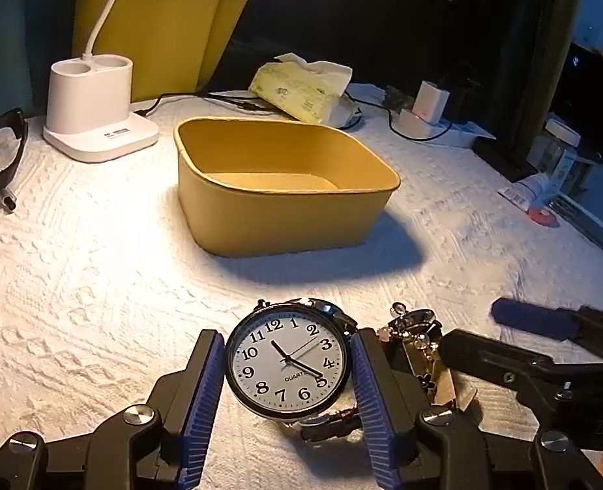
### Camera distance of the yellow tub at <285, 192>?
Roughly 9.3 inches.

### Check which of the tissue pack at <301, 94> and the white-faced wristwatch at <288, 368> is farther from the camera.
The farther one is the tissue pack.

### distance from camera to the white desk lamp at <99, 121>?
Roughly 13.3 inches.

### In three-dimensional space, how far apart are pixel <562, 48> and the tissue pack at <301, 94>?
approx 35.0 inches

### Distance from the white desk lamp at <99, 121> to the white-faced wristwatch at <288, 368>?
Roughly 13.1 inches.

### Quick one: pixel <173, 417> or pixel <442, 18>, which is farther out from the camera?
Pixel <442, 18> lies farther out.

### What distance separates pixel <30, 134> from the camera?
Looks like 12.6 inches.

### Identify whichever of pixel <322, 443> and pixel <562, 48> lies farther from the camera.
That's pixel <562, 48>.

